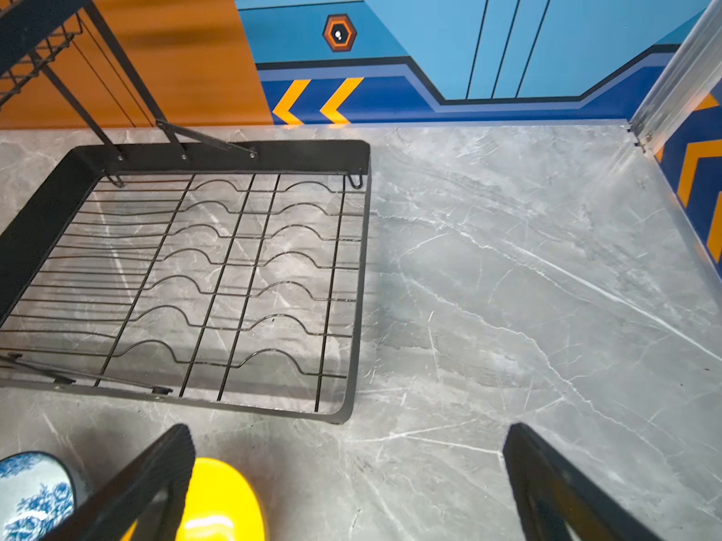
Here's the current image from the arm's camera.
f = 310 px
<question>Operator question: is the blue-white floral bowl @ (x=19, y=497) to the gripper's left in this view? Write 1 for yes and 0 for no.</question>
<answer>1</answer>
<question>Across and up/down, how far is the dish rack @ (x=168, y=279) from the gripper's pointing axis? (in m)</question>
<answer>left 0.221 m; down 0.096 m</answer>
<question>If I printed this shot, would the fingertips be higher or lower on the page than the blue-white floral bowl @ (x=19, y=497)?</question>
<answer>higher</answer>
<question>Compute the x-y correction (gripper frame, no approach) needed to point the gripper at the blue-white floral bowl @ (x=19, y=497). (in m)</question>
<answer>left 0.282 m; down 0.196 m</answer>
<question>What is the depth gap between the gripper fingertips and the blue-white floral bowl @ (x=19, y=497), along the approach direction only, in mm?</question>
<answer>90 mm</answer>
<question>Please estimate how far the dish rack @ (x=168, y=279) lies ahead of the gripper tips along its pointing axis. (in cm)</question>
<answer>26.6 cm</answer>
